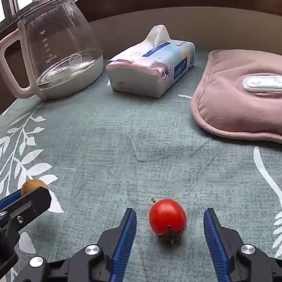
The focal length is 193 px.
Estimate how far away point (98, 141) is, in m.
0.199
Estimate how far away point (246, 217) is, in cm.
13.5
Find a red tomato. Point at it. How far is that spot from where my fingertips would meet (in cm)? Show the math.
Where the fingertips would meet: at (170, 218), depth ~ 12.9 cm
Red tomato: at (167, 217), depth ~ 12.2 cm
Forward = object depth - fingertip depth = 12.2 - 12.9 = -0.7 cm
Right of the fingertips ~ -0.2 cm
Down from the fingertips ~ -0.3 cm
Straight-line distance = sqrt(forward**2 + right**2 + down**2) = sqrt((-0.7)**2 + (-0.2)**2 + (-0.3)**2) = 0.8 cm
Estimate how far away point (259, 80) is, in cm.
19.6
